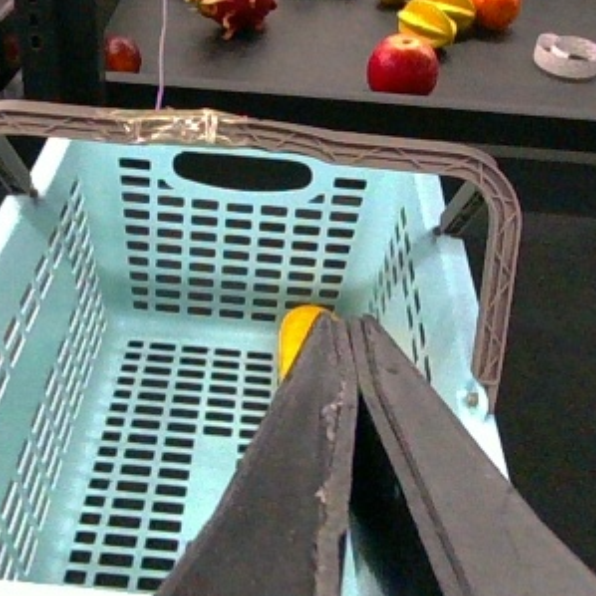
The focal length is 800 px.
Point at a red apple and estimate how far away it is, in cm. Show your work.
Pixel: (405, 60)
Edges: (370, 61), (437, 66)
Span in pixels = sqrt((437 - 370)^2 + (66 - 61)^2) = 67 px
Physical span ≈ 9.1 cm
Distance = focal length * physical span / span in pixels = 800 * 9.1 / 67 = 108.7 cm
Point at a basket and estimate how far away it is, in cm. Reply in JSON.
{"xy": [82, 413], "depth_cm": 60.9}
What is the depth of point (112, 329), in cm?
68.8
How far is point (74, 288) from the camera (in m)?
0.597
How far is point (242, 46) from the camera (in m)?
1.225
